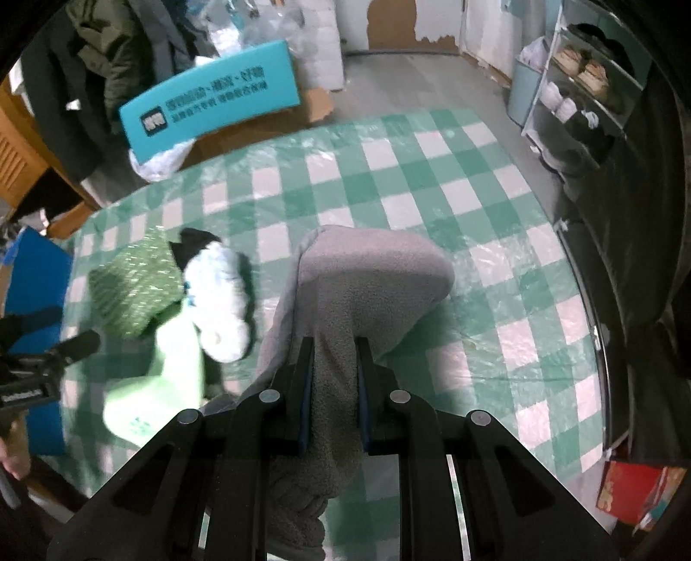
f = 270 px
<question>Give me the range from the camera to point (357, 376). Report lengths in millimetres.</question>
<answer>96</answer>
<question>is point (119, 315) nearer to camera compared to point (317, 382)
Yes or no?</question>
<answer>No</answer>
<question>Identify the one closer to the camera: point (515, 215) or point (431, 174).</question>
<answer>point (515, 215)</answer>
